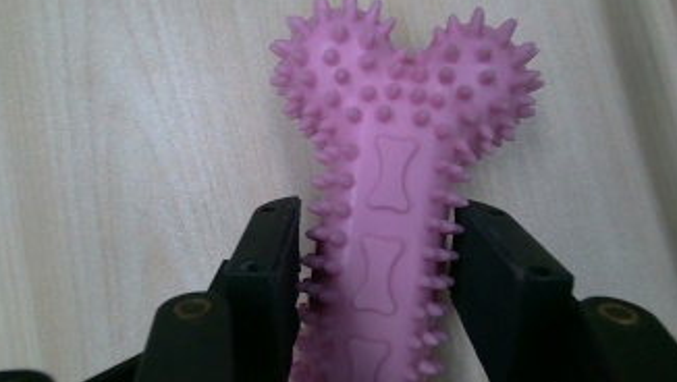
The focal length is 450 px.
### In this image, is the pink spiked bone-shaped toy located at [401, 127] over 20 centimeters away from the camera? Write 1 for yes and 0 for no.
0

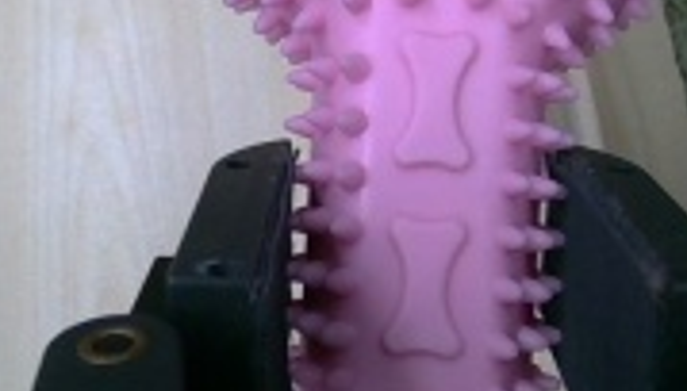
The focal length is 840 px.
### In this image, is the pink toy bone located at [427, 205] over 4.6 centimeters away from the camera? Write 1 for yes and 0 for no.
1

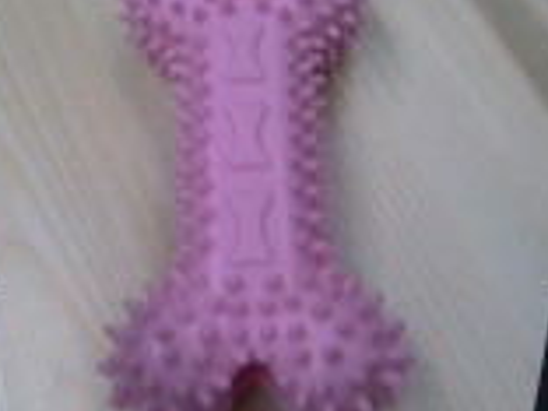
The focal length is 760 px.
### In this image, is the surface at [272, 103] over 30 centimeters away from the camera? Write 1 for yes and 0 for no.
0

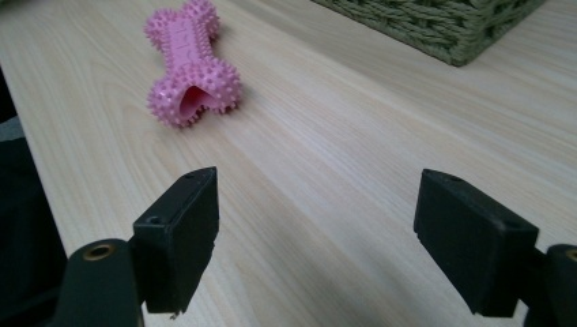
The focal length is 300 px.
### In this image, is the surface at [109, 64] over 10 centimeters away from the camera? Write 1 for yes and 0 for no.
1

